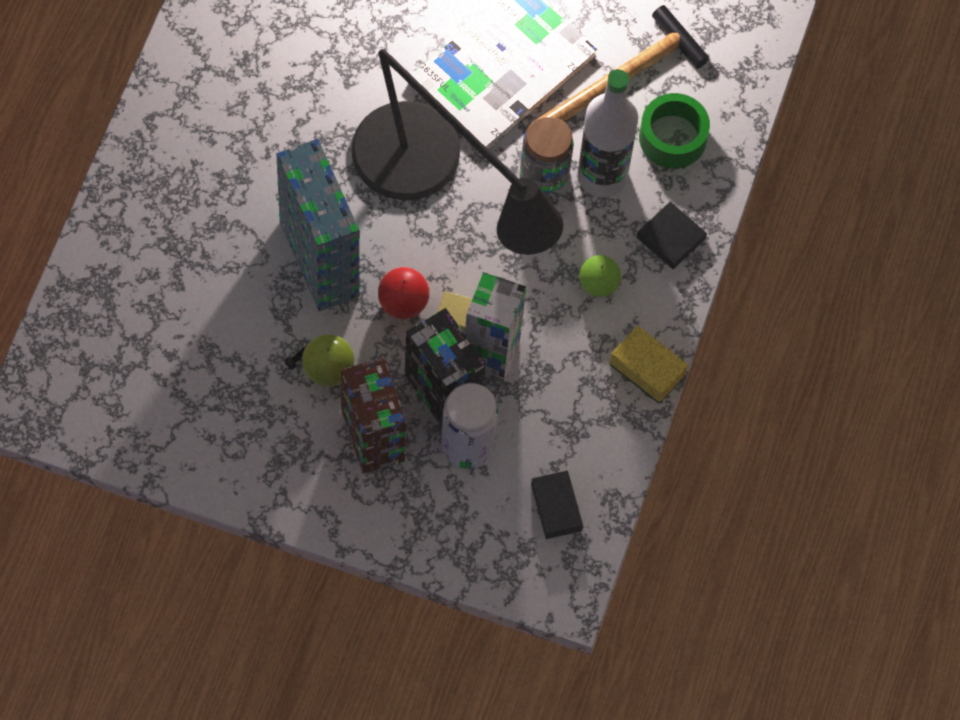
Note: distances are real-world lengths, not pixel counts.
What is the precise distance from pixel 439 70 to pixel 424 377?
53.6cm

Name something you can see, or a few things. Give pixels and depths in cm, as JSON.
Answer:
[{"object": "jar", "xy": [547, 153], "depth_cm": 459.5}, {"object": "hammer", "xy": [640, 62], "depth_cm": 476.0}]

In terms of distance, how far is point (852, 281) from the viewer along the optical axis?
5.518m

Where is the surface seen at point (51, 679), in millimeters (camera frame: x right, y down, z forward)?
(-704, 525, 5177)

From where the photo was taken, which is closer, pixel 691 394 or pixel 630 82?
pixel 630 82

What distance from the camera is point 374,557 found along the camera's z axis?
14.621 ft

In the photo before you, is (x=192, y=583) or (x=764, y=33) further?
(x=192, y=583)

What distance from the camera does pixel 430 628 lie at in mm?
5236

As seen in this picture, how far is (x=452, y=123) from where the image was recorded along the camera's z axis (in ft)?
14.582

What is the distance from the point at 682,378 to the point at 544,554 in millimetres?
340

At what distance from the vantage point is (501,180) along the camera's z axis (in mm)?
4700

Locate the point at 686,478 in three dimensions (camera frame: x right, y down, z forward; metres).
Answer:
(0.351, 0.202, 5.359)

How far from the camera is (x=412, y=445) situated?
14.850 ft

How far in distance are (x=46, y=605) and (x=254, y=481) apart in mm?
865

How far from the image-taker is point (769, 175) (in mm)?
5595

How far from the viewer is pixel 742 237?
554.4 centimetres

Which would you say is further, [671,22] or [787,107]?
[787,107]

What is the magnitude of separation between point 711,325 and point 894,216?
15.57 inches
